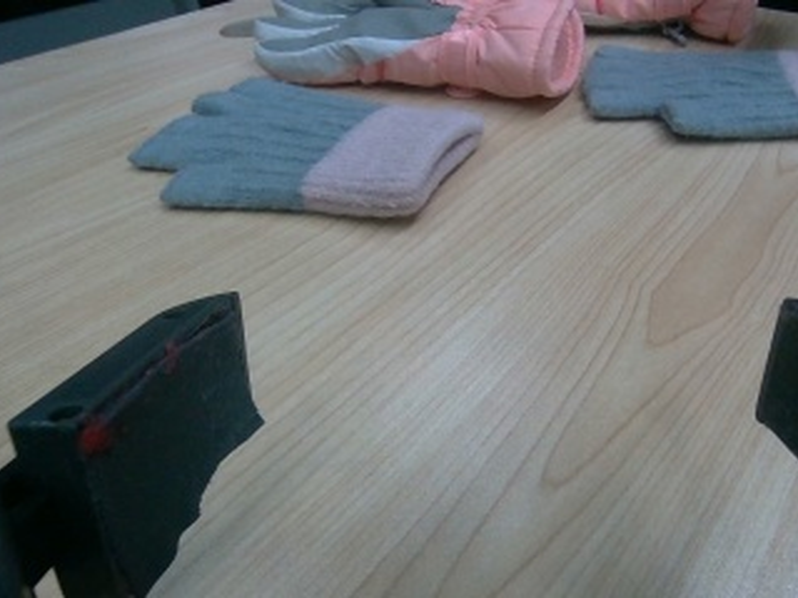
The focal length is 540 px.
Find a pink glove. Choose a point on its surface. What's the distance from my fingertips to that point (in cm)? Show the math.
Where the fingertips would meet: pixel (500, 335), depth ≈ 11.4 cm
Pink glove: pixel (499, 46), depth ≈ 27.2 cm
Forward = object depth - fingertip depth = 27.2 - 11.4 = 15.8 cm
Right of the fingertips ≈ 1.4 cm
Down from the fingertips ≈ -13.6 cm
Straight-line distance = √(forward² + right² + down²) = √(15.8² + 1.4² + (-13.6)²) = 20.9 cm
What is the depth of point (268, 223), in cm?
22.2
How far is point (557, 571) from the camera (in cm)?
11.8
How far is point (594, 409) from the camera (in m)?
0.15
